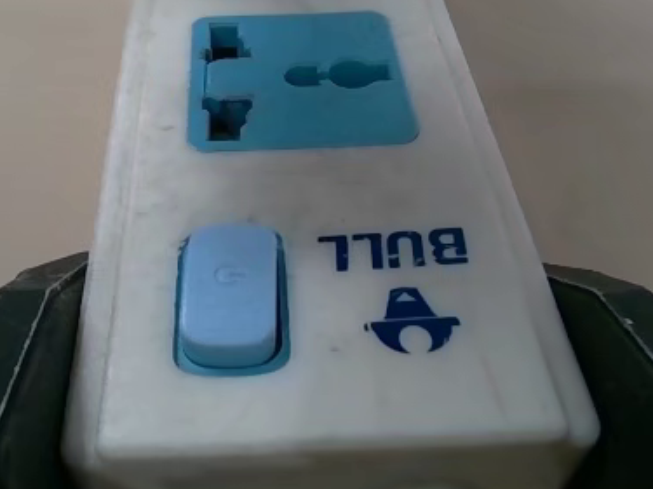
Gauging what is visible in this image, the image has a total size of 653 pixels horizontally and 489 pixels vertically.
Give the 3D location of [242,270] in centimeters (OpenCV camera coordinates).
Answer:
(-0.9, 0.3, 7.4)

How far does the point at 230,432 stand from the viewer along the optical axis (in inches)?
2.61

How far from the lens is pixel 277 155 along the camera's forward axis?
8.7 cm

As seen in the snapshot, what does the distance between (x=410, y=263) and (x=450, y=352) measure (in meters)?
0.011

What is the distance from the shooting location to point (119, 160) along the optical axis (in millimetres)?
87

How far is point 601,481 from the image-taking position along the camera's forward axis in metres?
0.075

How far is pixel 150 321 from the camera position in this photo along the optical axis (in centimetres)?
7.3

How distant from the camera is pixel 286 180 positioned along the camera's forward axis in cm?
8.4

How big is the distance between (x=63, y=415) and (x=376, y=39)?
70 mm

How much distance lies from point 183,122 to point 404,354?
0.141ft

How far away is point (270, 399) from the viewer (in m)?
0.069

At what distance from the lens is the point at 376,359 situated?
0.235 ft

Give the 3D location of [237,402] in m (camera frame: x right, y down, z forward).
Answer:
(-0.009, 0.016, 0.068)

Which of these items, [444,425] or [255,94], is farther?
[255,94]

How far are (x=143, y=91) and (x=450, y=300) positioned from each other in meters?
0.052

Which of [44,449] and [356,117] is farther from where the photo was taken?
[356,117]

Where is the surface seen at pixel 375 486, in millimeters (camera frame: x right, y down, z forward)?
(5, 24, 71)

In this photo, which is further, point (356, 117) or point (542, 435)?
point (356, 117)

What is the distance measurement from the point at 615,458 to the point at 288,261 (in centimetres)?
3.9

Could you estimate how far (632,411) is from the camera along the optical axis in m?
0.071

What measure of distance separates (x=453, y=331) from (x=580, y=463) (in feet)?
0.059
